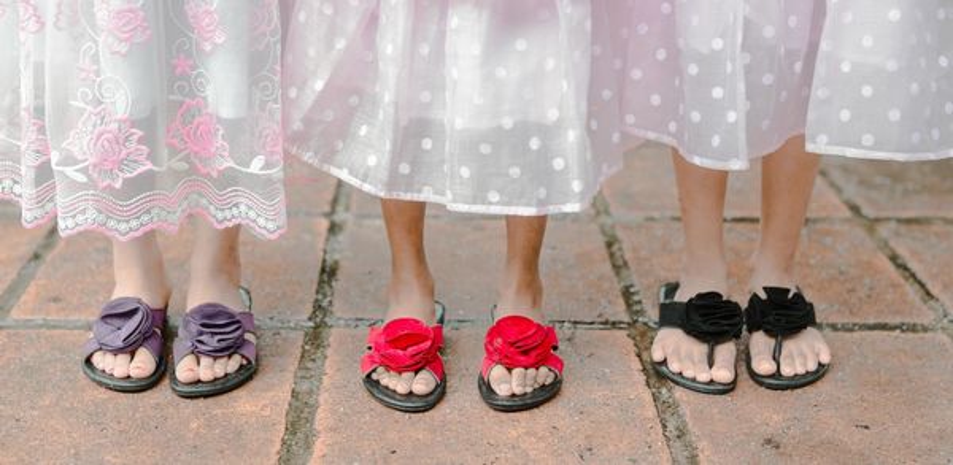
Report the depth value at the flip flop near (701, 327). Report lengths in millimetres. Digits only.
1366
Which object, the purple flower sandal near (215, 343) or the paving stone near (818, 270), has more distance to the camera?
paving stone
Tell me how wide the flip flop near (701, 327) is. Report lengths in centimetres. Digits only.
6.9
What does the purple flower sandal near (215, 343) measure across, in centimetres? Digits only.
6.9
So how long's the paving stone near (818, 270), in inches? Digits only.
11.8
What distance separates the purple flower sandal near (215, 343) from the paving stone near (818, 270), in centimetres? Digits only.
58.6
